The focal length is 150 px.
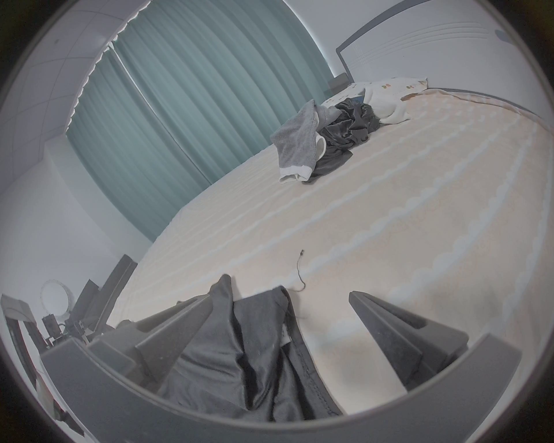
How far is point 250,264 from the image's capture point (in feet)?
0.75

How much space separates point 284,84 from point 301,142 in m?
1.37

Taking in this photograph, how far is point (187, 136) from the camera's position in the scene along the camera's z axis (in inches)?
49.71

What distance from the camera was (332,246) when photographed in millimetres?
173

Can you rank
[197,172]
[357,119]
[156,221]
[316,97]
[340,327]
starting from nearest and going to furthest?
[340,327]
[357,119]
[316,97]
[197,172]
[156,221]

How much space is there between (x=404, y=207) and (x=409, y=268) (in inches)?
3.19

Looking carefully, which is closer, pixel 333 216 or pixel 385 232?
pixel 385 232

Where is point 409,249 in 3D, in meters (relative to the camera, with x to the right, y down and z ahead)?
(0.131, 0.028, 0.115)

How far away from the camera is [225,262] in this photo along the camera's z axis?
10.61 inches

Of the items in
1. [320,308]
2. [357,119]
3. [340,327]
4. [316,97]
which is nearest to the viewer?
[340,327]

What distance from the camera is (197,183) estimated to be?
157.6 cm

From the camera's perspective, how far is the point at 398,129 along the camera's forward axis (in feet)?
0.93

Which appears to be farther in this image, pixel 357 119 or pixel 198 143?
pixel 198 143

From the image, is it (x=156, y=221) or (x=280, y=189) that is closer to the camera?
(x=280, y=189)

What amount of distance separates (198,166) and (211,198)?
0.95 metres

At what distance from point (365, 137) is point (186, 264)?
57.8 cm

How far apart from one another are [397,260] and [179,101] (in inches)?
73.31

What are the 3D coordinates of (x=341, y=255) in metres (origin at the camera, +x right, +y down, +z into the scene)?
(0.073, 0.039, 0.158)

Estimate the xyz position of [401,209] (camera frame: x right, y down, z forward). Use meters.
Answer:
(0.152, -0.014, 0.149)

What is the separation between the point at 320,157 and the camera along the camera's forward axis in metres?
0.30

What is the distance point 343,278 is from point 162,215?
2306mm

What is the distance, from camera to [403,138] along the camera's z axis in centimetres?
24.2

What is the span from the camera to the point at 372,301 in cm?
7.1
